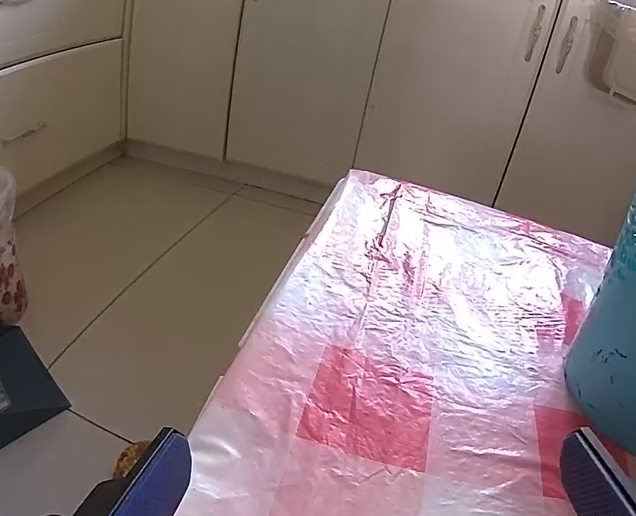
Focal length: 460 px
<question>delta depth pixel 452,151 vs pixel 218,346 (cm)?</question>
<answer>27.2 cm</answer>
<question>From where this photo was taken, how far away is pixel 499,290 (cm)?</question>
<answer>28.7 cm</answer>
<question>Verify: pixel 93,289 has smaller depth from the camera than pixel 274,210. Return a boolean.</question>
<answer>True</answer>
